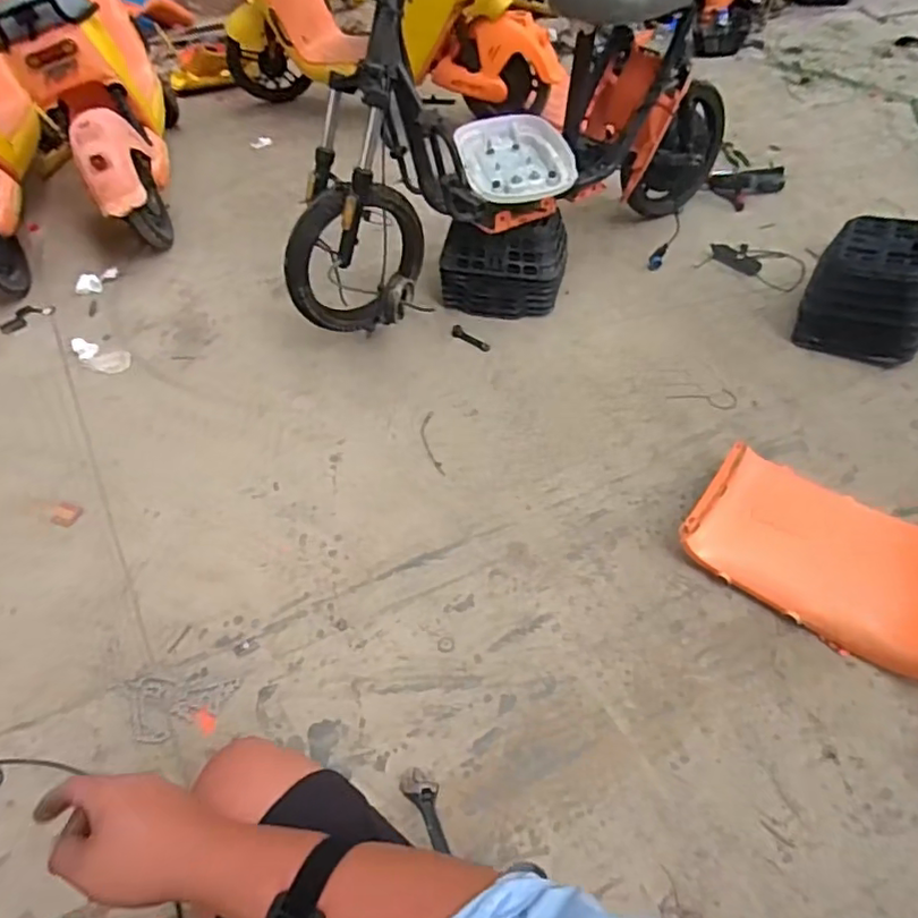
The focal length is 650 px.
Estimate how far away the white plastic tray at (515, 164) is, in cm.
163.5
